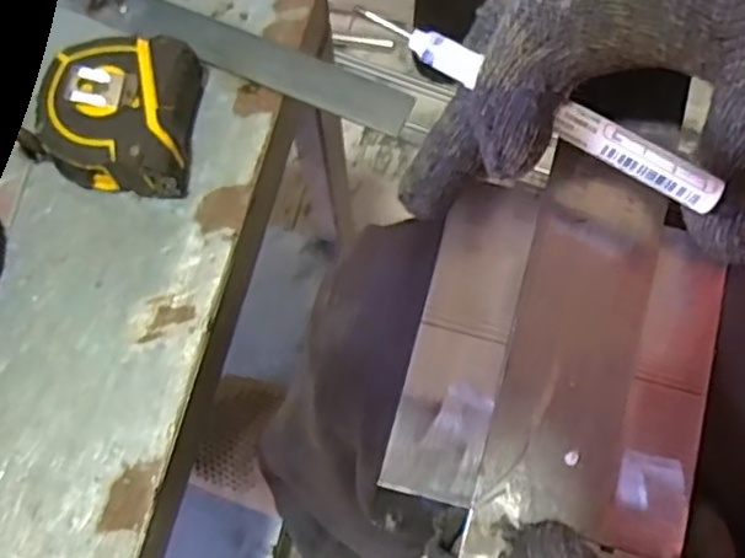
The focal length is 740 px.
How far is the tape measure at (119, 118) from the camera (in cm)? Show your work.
Edges: (36, 117), (196, 117)
Physical span across the line of sight ≈ 7.7 cm
Span in pixels = 196 - 36 = 160 px
Distance = focal length * physical span / span in pixels = 740 * 7.7 / 160 = 35.6 cm
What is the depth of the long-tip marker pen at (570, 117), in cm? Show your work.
Edges: (356, 9), (720, 201)
Physical span across the line of sight ≈ 12.6 cm
Span in pixels = sqrt((720 - 356)^2 + (201 - 9)^2) = 412 px
Distance = focal length * physical span / span in pixels = 740 * 12.6 / 412 = 22.6 cm
